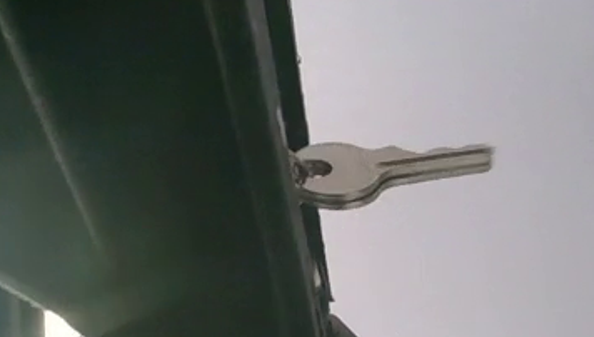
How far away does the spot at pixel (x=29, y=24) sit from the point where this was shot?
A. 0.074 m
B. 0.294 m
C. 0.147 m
A. 0.074 m
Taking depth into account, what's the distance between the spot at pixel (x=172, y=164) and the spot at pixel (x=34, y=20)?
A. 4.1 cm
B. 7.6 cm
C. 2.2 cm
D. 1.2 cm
C. 2.2 cm
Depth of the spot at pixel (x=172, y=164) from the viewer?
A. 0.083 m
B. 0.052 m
A. 0.083 m
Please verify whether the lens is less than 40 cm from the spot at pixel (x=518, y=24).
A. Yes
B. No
B. No
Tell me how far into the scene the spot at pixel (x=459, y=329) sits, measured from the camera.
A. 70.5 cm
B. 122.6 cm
A. 70.5 cm
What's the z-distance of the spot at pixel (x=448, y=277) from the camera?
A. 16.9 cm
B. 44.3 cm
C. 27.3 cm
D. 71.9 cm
D. 71.9 cm
